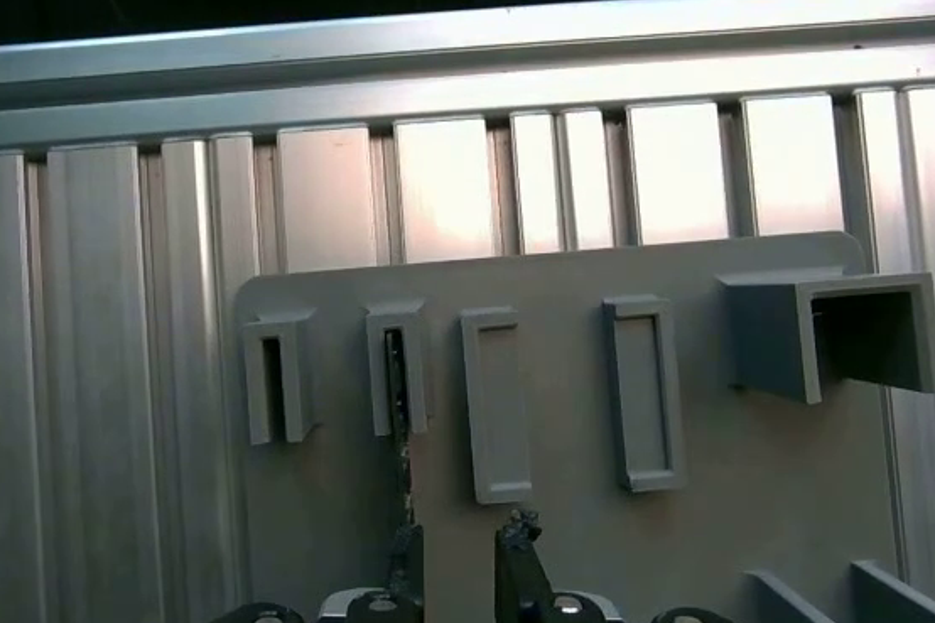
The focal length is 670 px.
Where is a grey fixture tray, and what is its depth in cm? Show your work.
Location: (659, 395)
Edges: (249, 446), (887, 443)
Size in pixels = √((887 − 249)² + (446 − 443)²) = 638 px
Physical size ≈ 20.9 cm
Distance = focal length × physical size ÷ size in pixels = 670 × 20.9 ÷ 638 = 21.9 cm
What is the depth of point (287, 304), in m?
0.218
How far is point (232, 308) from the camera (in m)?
0.223
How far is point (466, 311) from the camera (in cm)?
21.3
